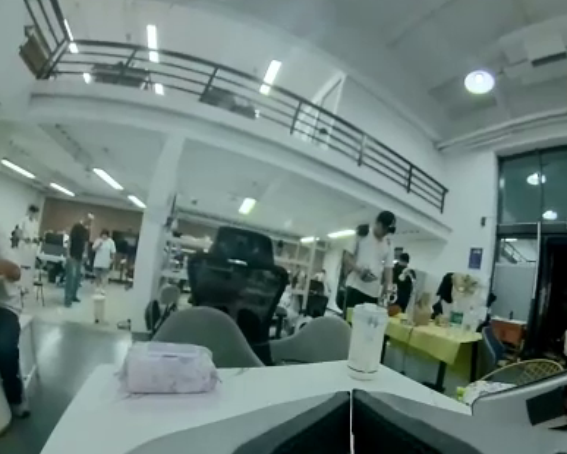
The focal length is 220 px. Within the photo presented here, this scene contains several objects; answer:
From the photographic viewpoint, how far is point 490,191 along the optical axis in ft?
11.745

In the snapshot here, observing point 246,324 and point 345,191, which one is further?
point 345,191

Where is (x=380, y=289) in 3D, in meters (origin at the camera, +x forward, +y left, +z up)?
(2.036, -0.974, -0.616)

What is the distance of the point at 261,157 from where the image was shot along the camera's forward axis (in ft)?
10.069

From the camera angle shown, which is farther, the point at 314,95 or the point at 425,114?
the point at 314,95

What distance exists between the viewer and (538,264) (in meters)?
2.362

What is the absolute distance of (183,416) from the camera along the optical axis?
0.846 ft

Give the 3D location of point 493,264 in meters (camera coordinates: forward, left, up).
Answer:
(3.255, -4.273, -0.546)

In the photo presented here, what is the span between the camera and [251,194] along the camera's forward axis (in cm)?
447.2

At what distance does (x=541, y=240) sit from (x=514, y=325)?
5.954ft

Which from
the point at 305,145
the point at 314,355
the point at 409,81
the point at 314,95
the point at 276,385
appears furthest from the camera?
the point at 314,95

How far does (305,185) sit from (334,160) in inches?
23.24

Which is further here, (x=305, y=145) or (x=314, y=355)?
(x=305, y=145)

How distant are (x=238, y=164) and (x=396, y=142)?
129.01 inches

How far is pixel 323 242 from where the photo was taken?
240.21 inches

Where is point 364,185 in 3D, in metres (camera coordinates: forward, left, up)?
(3.563, -1.294, 0.733)

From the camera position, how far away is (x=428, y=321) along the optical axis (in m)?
1.368

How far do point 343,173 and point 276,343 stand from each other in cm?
294.5

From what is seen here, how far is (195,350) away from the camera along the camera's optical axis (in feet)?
1.254

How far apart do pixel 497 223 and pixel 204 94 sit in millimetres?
5814

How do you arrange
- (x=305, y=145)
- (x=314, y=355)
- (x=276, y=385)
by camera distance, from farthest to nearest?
(x=305, y=145), (x=314, y=355), (x=276, y=385)

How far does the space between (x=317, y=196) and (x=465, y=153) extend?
13.275 ft

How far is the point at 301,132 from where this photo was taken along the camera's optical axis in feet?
11.412
